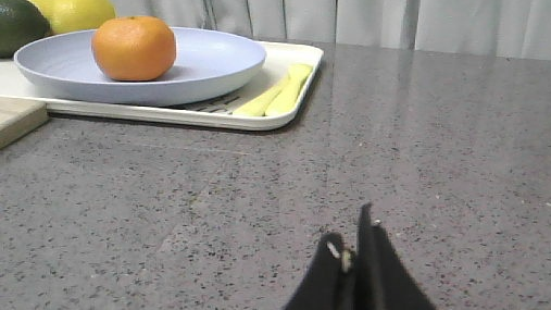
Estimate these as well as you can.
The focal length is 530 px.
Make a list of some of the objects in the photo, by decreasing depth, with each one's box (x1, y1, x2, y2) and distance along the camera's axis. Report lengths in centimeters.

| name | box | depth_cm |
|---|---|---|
| light blue plate | [14, 27, 266, 107] | 58.6 |
| yellow marker | [265, 63, 312, 116] | 48.5 |
| yellow marker | [231, 73, 289, 116] | 47.0 |
| white tray | [0, 42, 324, 131] | 43.0 |

